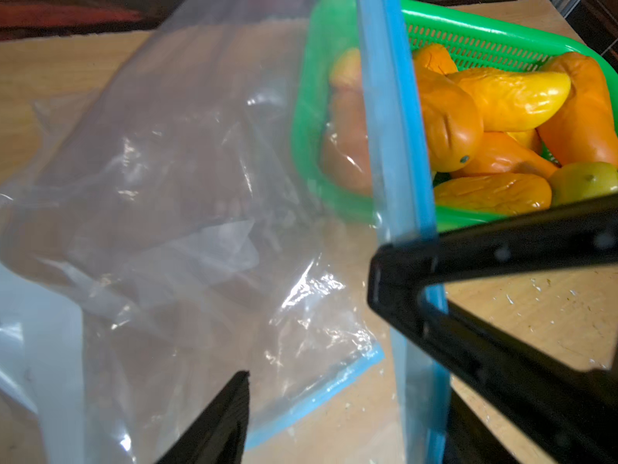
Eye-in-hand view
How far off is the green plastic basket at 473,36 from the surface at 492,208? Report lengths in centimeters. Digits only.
22

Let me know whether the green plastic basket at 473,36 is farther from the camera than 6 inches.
Yes.

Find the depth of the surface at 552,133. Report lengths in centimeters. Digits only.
27

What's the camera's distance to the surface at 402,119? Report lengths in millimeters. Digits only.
77

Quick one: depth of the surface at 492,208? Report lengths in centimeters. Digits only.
23

